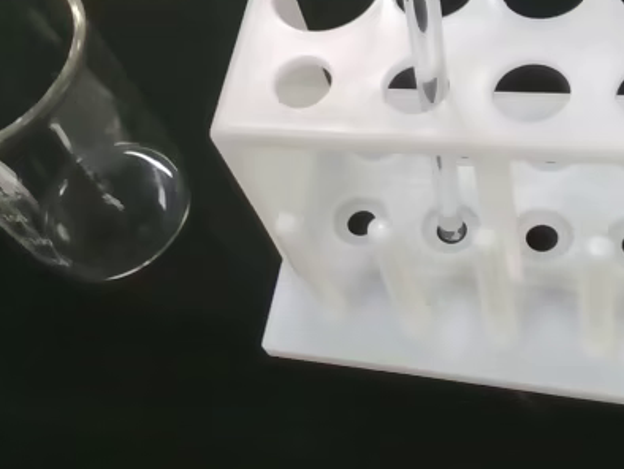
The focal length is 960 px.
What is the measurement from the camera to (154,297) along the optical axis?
33.7 centimetres

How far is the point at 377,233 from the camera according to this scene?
261 mm

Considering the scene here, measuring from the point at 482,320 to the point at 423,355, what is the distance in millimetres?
21

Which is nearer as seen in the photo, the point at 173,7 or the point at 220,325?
the point at 220,325

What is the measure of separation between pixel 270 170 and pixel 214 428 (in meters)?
0.091

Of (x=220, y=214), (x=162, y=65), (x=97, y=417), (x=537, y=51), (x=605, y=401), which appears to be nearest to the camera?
(x=537, y=51)

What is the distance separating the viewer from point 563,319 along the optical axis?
29.4 cm

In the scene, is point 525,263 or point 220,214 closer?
point 525,263

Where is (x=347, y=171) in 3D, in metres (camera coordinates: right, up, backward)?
(0.012, 0.022, -0.335)

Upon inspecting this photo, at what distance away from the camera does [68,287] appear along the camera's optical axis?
0.346 meters

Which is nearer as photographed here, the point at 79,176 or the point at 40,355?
the point at 79,176

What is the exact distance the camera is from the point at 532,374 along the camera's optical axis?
290 mm

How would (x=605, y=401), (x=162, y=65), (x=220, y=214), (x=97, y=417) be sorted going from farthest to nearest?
(x=162, y=65) → (x=220, y=214) → (x=97, y=417) → (x=605, y=401)

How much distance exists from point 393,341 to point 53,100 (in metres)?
0.126

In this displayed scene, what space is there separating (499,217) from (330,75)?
0.060 m

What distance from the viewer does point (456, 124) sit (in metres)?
0.236

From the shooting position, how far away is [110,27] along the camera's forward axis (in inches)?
15.73

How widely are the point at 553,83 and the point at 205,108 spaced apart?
0.423ft

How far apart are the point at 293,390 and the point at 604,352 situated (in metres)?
0.094

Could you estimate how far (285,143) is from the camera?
250mm

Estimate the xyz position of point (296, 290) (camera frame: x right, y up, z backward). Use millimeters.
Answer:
(-5, -19, -320)

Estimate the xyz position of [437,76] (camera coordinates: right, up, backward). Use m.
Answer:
(0.030, 0.038, -0.233)

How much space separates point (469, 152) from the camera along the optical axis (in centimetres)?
23.6
